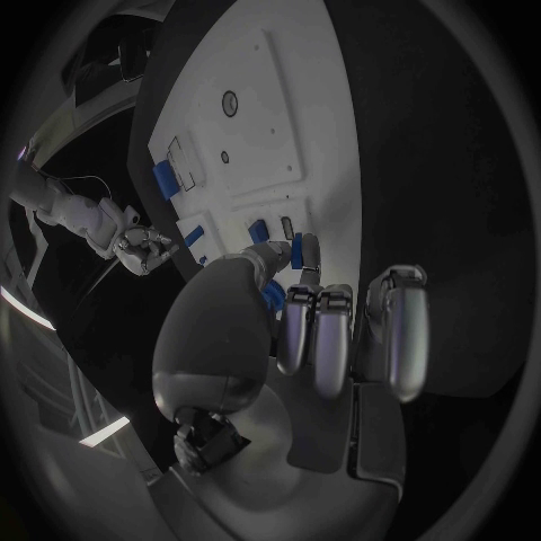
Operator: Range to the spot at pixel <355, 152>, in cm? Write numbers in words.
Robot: nine centimetres
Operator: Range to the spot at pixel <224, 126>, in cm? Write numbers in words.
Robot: thirteen centimetres
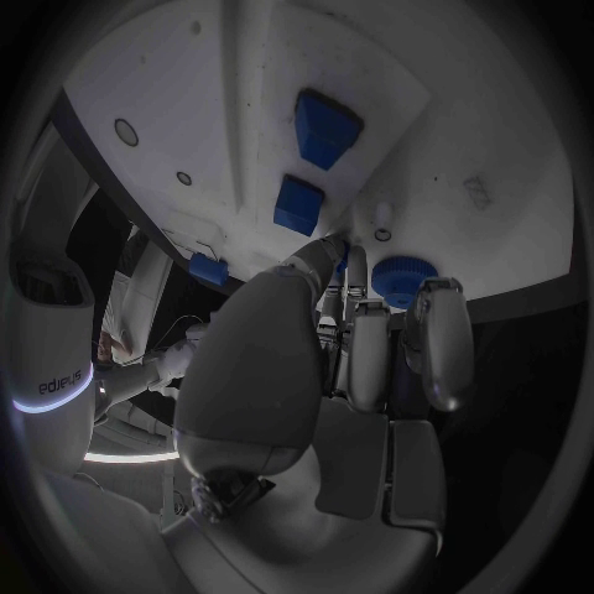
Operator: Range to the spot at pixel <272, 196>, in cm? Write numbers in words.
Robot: nine centimetres
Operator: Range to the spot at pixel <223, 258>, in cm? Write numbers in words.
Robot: twenty-four centimetres
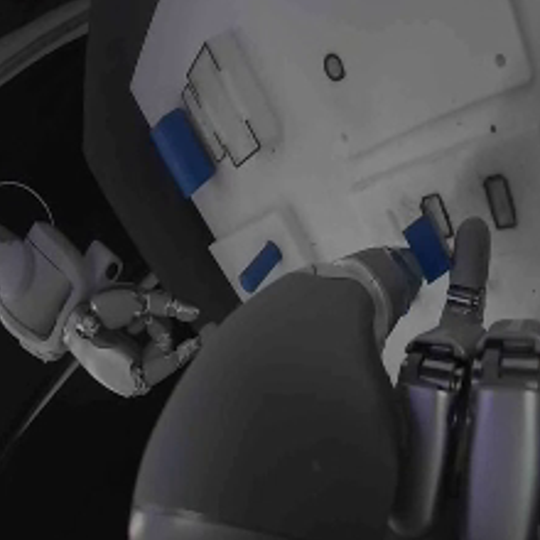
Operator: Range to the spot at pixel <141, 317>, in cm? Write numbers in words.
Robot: thirty-six centimetres
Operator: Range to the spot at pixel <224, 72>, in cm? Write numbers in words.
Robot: twenty centimetres
